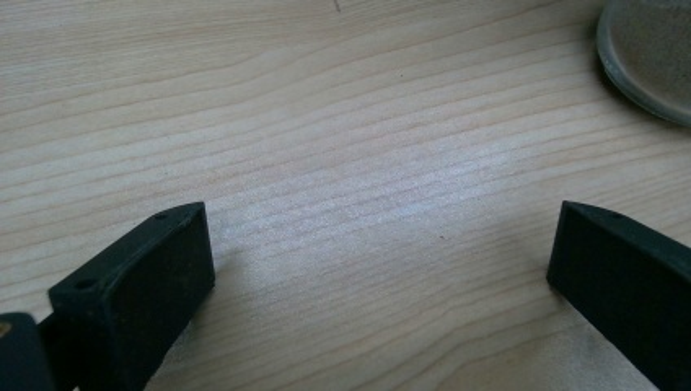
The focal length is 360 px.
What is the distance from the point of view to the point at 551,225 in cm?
15.4

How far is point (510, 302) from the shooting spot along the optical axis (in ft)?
0.459

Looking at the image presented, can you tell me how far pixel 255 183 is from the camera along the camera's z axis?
156 millimetres

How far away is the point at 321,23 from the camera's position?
200 mm

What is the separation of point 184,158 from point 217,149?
15 mm

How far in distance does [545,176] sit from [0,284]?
23.0 cm

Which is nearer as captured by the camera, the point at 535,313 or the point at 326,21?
the point at 535,313

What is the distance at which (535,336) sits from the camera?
0.443 ft

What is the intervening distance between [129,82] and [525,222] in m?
0.199

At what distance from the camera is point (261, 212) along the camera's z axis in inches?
5.92

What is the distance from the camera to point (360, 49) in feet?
0.630

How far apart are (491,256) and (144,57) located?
0.194 m

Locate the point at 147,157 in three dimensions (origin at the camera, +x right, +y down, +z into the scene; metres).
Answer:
(-0.089, -0.017, 0.158)

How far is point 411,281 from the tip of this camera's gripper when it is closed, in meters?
0.042

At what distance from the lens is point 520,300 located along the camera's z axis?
0.460 ft

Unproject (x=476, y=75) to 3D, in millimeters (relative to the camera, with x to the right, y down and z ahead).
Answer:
(70, -64, 189)

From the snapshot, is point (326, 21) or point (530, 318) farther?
point (326, 21)

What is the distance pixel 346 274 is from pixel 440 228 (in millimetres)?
45

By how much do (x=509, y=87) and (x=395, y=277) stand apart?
12.1cm

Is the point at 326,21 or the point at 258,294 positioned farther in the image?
the point at 326,21

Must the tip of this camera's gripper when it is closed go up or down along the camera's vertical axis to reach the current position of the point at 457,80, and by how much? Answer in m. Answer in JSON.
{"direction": "up", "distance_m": 0.068}

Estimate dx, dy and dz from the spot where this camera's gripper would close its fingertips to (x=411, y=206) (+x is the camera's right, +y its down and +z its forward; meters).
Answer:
(0.019, -0.003, 0.041)

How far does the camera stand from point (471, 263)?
146mm

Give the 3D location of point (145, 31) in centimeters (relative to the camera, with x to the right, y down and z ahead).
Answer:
(-10.7, -8.8, 18.7)

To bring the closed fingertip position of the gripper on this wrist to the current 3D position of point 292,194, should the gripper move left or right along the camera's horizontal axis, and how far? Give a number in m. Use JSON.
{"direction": "left", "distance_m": 0.033}
